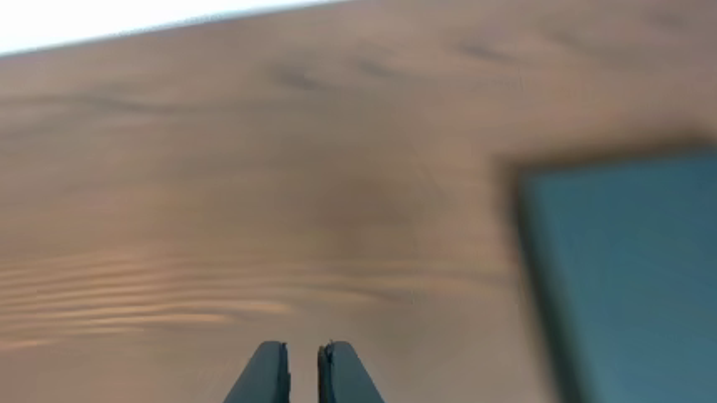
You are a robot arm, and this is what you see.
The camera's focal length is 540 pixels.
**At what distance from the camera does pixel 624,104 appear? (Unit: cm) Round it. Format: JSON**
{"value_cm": 55}

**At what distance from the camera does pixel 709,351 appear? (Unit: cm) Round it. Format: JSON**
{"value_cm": 38}

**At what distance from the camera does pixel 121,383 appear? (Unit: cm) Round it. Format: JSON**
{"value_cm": 46}

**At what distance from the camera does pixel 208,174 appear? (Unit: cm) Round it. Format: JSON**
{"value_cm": 54}

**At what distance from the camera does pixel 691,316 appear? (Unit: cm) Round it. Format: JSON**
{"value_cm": 39}

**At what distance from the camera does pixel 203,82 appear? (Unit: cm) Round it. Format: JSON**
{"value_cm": 58}

